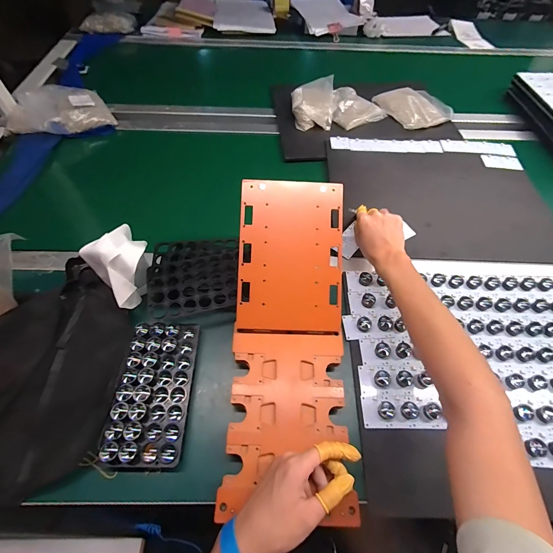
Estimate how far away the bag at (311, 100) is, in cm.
81.7
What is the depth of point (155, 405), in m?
0.42
